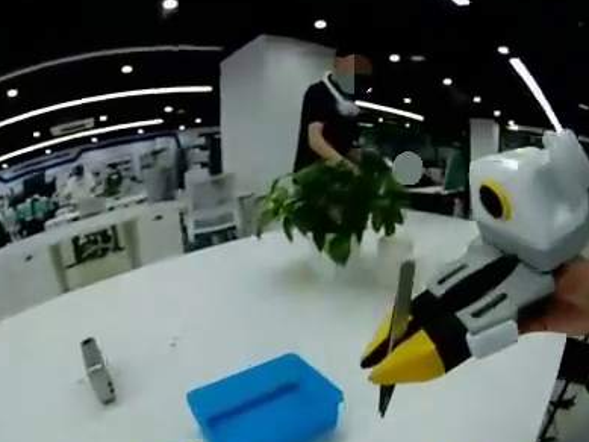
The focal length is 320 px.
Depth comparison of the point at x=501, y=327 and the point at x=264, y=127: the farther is the point at x=264, y=127.
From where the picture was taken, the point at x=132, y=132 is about 4.98 m away.
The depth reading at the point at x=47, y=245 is 1.97 m.
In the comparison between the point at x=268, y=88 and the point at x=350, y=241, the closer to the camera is the point at x=350, y=241.
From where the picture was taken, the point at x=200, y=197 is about 2.84 m away.
